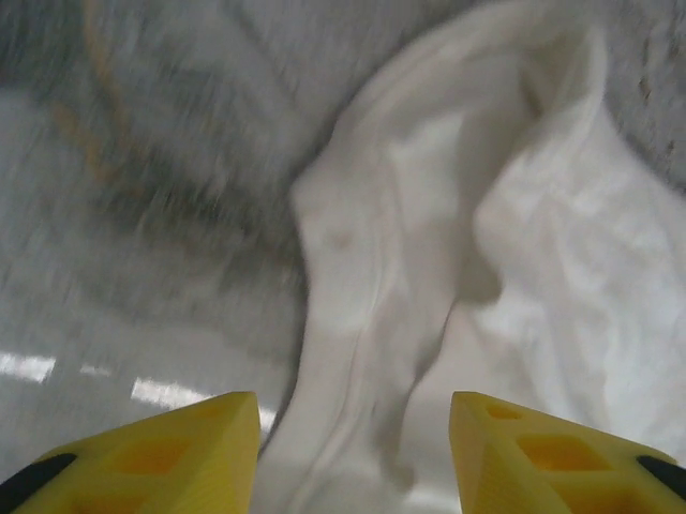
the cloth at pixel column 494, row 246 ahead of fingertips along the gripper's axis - 7 centimetres
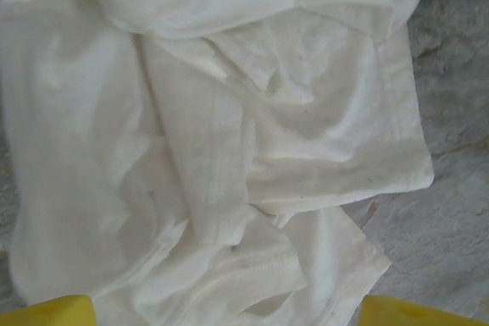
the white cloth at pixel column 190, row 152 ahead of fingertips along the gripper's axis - 8 centimetres
